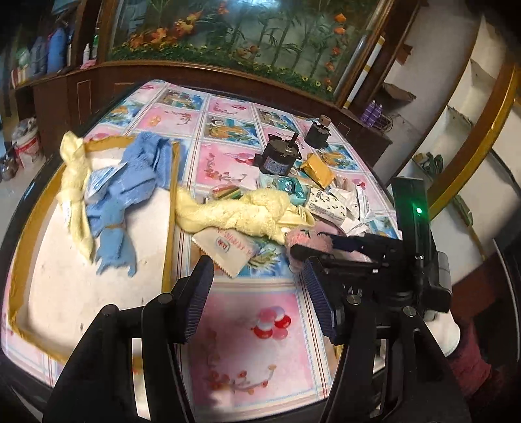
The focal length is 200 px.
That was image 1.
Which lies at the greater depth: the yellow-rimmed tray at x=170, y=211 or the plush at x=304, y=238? plush
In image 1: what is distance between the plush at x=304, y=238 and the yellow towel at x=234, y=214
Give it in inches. 3
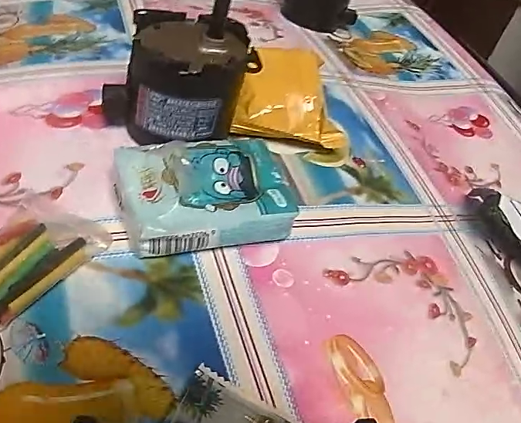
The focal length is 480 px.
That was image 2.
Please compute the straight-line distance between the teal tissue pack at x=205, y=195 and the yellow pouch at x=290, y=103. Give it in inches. 4
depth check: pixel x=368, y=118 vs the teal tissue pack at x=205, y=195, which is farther pixel x=368, y=118
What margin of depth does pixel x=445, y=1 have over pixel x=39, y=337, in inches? 47
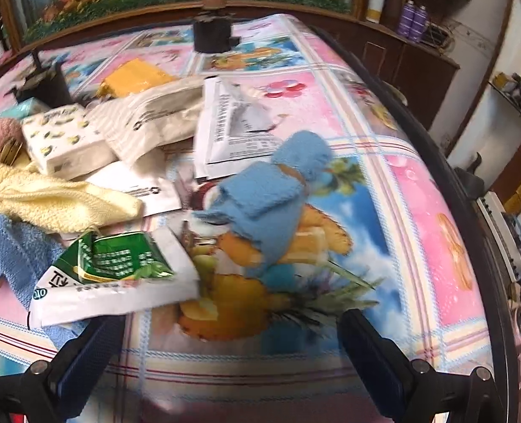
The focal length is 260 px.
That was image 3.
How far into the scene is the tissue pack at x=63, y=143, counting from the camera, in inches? 5
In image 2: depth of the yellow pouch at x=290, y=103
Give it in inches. 11
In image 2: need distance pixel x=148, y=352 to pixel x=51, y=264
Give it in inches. 2
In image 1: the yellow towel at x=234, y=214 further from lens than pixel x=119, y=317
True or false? true
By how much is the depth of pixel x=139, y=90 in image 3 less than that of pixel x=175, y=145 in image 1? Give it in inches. 3
